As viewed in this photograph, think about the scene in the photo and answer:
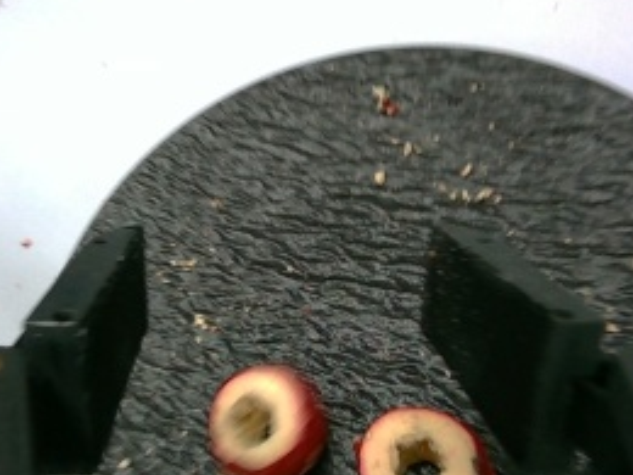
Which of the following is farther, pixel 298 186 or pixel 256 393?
pixel 298 186

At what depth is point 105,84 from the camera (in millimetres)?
281

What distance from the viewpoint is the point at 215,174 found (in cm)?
20.2

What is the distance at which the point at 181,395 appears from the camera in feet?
0.538

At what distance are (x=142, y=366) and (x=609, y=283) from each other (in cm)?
13.8

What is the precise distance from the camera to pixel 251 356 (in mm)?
167

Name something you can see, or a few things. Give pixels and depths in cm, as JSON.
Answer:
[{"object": "plate", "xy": [507, 169], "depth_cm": 17.5}]

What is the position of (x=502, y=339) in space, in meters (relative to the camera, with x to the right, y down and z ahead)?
(0.027, 0.015, 0.084)

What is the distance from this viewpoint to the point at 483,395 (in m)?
0.091

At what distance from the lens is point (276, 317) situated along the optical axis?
6.79 inches

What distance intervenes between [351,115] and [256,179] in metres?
0.043

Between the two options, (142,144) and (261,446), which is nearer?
(261,446)

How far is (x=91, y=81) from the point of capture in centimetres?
28.6

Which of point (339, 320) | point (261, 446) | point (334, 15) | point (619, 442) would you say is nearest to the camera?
point (619, 442)

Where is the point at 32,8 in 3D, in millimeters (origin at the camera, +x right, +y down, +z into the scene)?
(-206, -167, 354)

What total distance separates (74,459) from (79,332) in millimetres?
19

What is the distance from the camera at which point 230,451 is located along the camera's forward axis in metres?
0.134

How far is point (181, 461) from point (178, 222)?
0.084 metres
